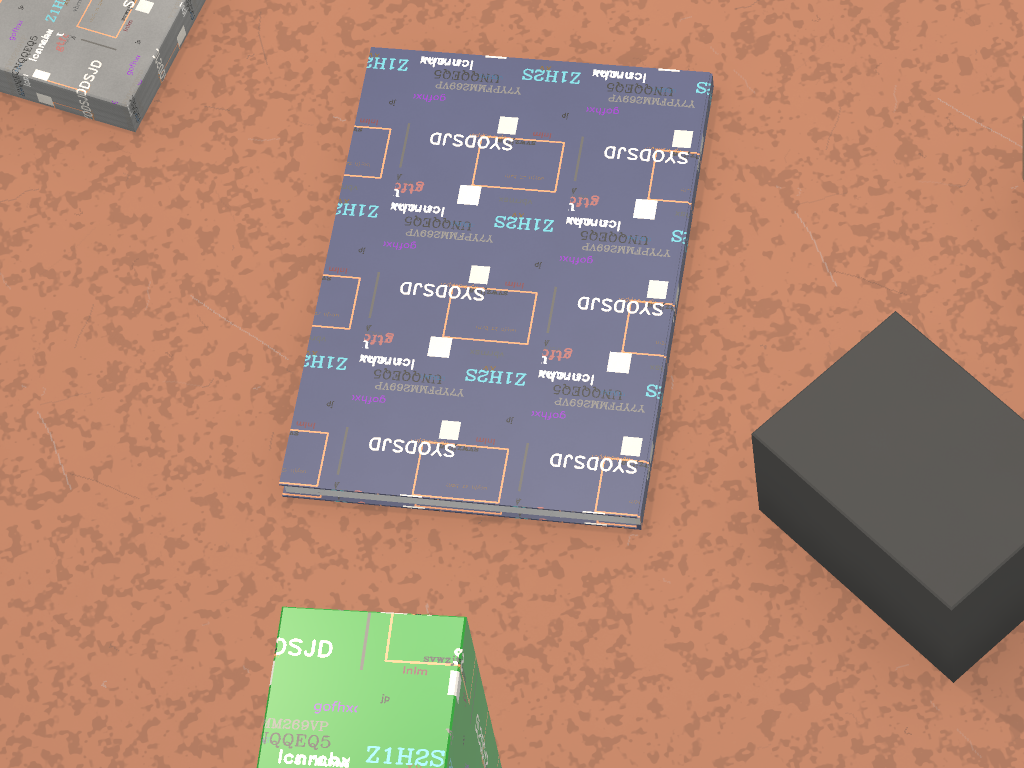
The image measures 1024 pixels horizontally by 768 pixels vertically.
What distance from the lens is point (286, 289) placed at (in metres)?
1.95

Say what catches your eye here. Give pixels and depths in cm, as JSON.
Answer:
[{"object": "box", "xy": [905, 491], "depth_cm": 179.3}]

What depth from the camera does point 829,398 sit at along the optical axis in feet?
5.97

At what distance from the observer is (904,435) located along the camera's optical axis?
5.926ft

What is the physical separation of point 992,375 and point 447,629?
1.219 feet

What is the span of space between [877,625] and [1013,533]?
8.7cm

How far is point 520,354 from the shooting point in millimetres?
1909

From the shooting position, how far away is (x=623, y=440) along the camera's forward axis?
188.2 centimetres

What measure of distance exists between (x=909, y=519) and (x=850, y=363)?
0.256ft

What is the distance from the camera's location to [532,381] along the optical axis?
74.87 inches

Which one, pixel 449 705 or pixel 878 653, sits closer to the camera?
pixel 449 705

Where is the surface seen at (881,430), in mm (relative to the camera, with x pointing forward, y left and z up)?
(1809, -152, -19)

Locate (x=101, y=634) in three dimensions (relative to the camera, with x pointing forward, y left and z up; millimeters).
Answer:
(1872, 175, -107)

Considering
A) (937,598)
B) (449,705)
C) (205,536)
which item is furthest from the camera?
(205,536)

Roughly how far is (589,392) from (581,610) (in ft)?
0.33

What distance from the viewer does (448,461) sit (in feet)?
6.19

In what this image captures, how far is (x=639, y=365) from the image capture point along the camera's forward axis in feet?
6.24

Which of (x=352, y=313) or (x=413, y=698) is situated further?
(x=352, y=313)
